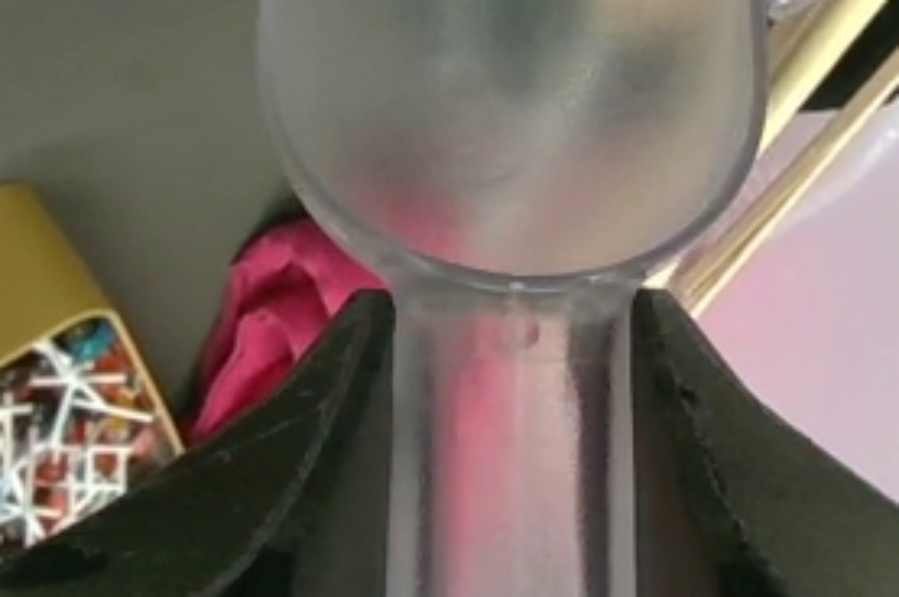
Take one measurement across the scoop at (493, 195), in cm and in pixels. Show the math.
Physical span ≈ 4.3 cm
Opposite edges: (306, 199), (734, 190)
Span in the image = sqrt((734 - 306)^2 + (199 - 190)^2) = 428 px
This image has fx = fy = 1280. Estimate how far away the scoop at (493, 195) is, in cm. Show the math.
Distance = focal length * physical span / span in the image = 1280 * 4.3 / 428 = 12.9 cm
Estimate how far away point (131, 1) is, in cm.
33.6
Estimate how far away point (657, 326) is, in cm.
12.8
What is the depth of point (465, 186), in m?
0.125
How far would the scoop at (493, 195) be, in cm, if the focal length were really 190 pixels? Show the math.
Distance = focal length * physical span / span in the image = 190 * 4.3 / 428 = 1.9 cm
